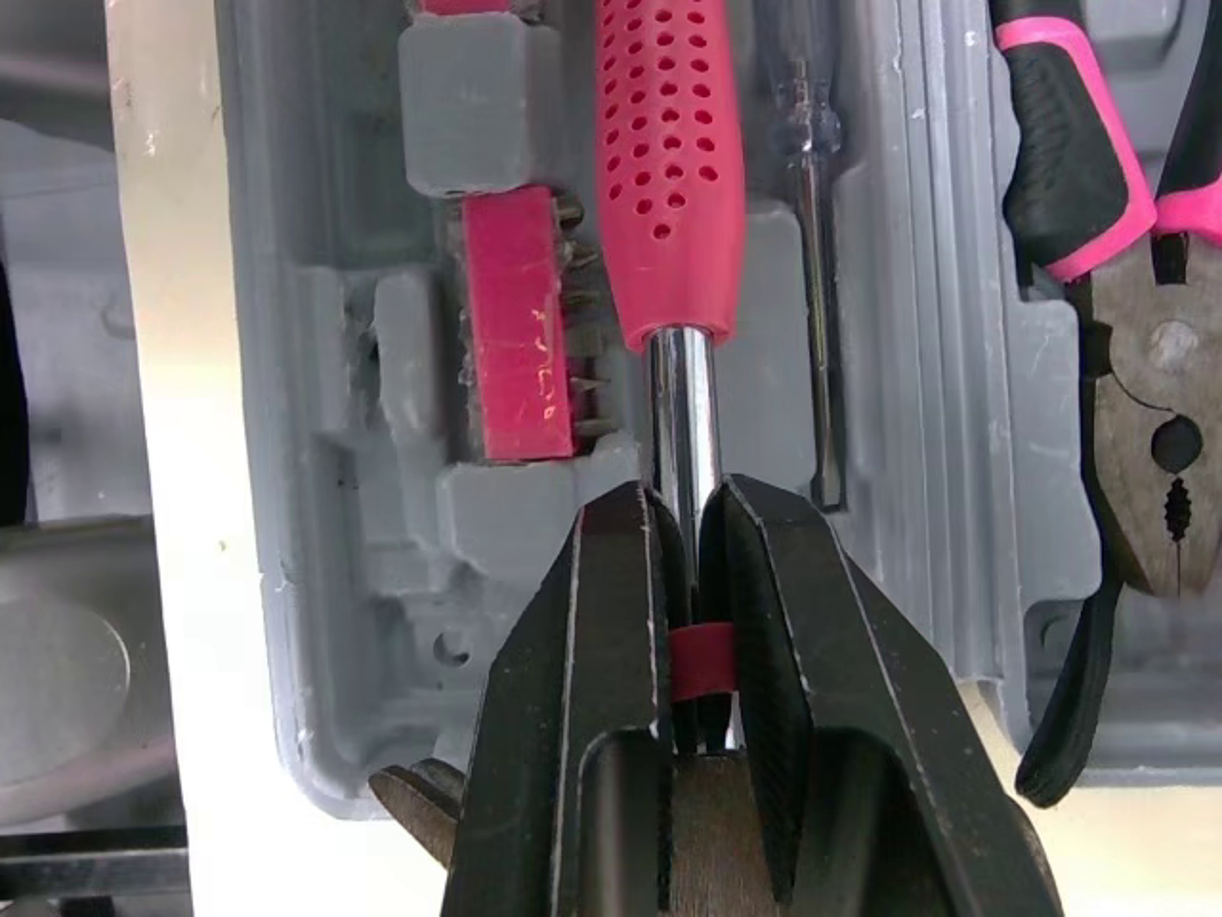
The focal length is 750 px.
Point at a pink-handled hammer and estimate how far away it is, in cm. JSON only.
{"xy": [669, 172], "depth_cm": 10.3}
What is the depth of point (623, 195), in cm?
10.4
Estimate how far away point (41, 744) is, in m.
0.228
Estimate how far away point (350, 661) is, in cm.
13.9
